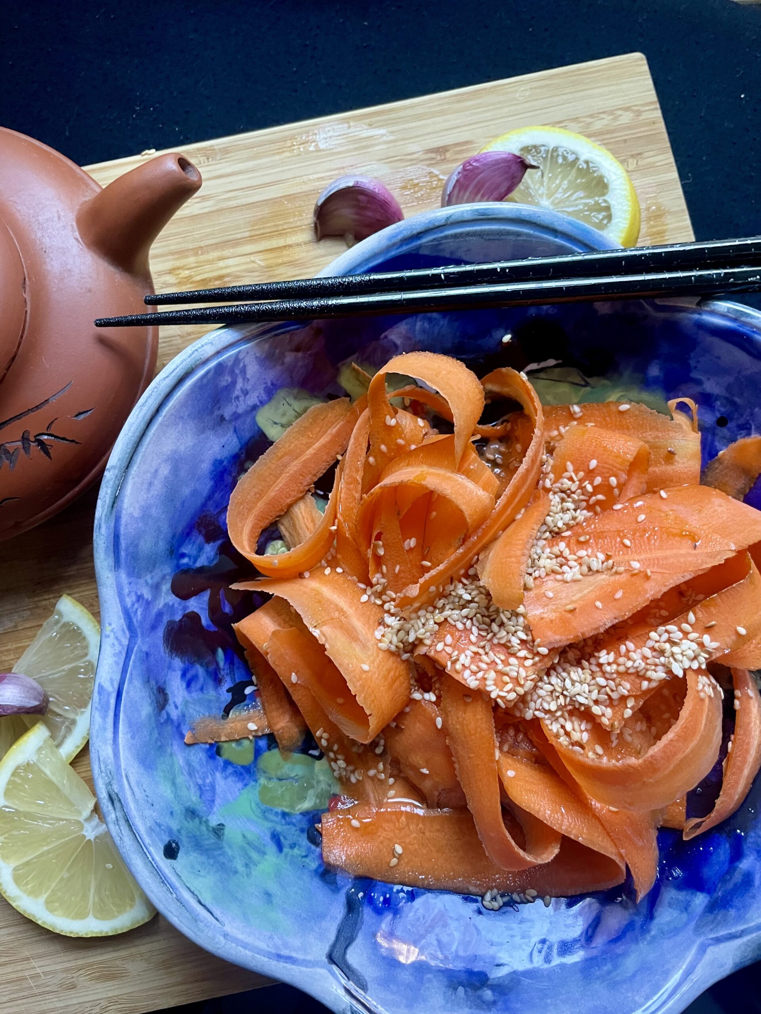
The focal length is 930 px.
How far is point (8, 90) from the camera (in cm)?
44.7
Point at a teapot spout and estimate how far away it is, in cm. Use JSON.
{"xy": [136, 210], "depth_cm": 28.1}
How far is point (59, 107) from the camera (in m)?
0.447
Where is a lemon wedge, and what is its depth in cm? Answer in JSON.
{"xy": [575, 180], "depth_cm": 34.5}
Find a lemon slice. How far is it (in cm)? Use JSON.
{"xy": [59, 678], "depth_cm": 34.3}
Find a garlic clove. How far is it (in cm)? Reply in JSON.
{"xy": [485, 178], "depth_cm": 33.2}
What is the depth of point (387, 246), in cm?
29.2
